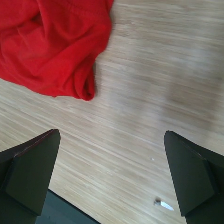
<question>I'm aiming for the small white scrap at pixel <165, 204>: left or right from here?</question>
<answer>right</answer>
